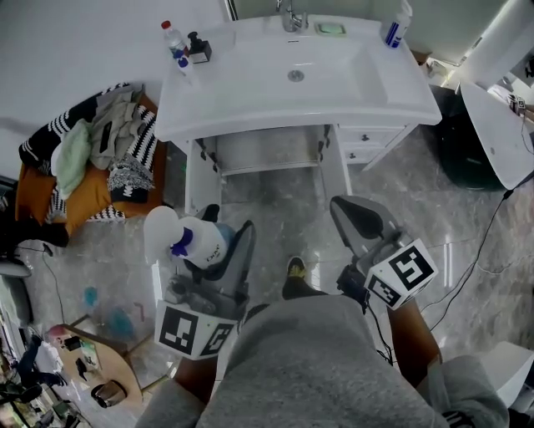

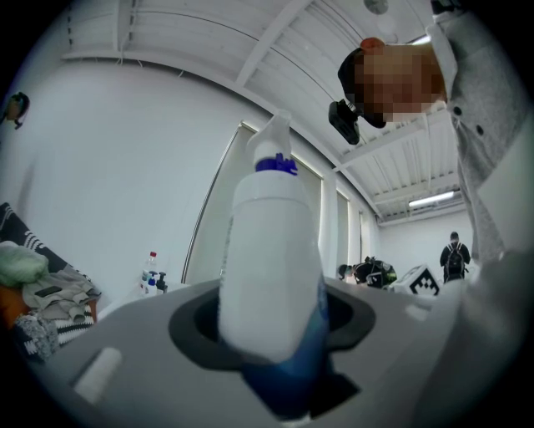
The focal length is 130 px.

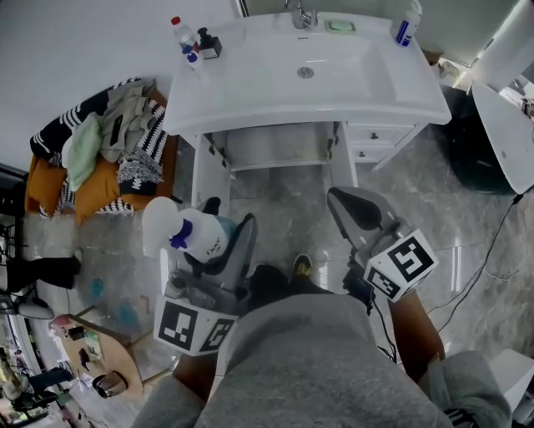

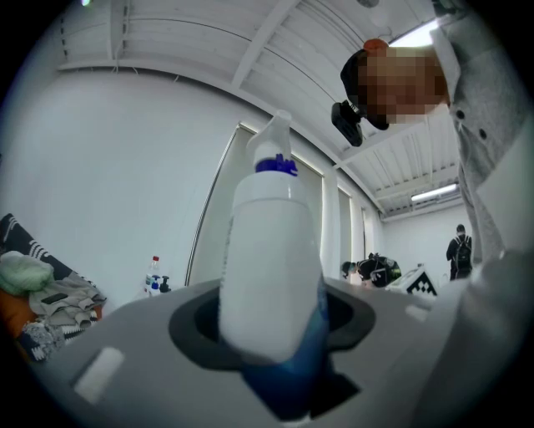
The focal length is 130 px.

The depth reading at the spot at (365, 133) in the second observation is 140.2 centimetres.
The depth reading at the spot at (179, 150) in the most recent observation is 79.6 centimetres.
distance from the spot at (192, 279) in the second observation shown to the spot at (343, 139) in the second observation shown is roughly 251.4 centimetres
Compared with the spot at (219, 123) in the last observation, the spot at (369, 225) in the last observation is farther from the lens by 158.7 centimetres.
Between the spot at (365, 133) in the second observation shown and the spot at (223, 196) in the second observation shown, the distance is 211.4 centimetres.
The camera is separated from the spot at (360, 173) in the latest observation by 219.4 centimetres.
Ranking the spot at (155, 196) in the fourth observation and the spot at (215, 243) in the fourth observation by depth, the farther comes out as the spot at (215, 243) in the fourth observation.
